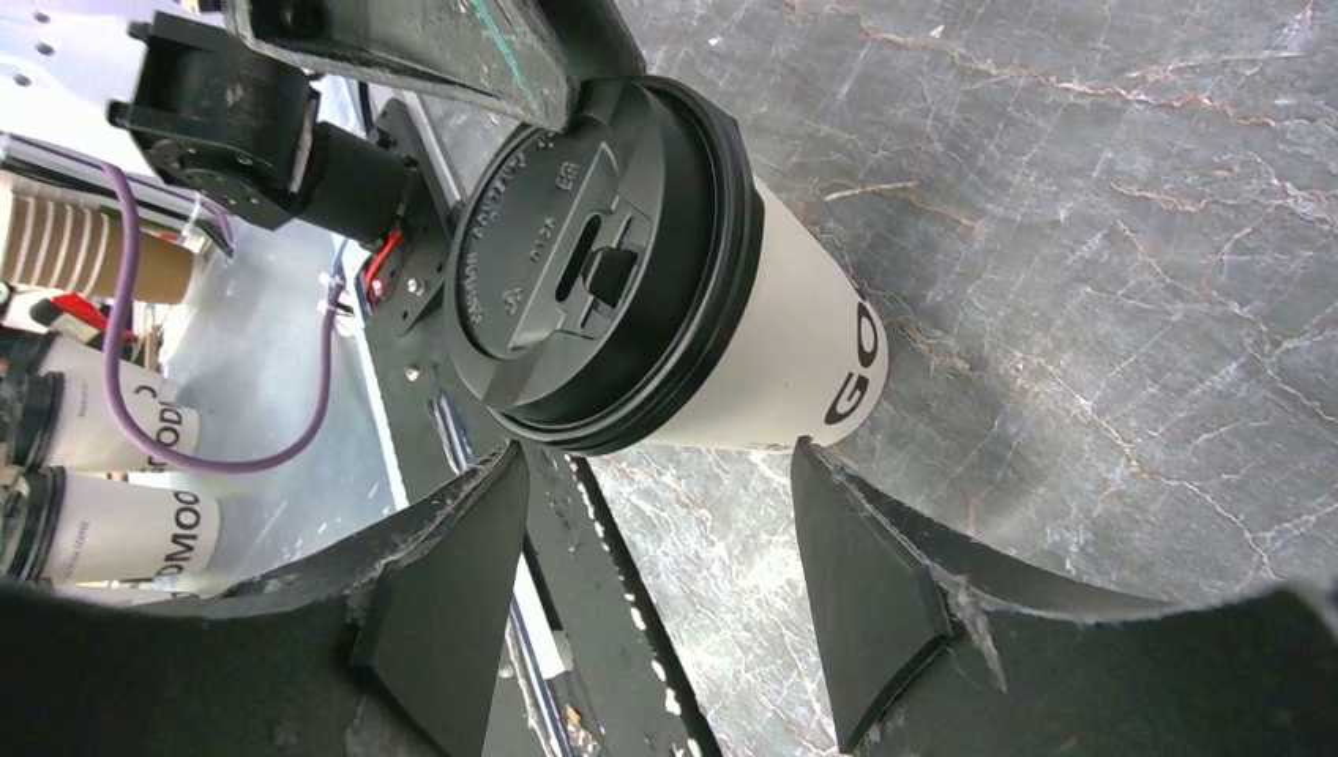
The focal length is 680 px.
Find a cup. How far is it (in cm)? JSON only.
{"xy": [95, 529], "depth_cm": 48.3}
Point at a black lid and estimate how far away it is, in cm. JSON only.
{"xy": [35, 497], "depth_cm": 46.8}
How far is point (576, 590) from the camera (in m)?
0.29
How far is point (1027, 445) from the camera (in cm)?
19.1
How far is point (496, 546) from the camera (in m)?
0.12
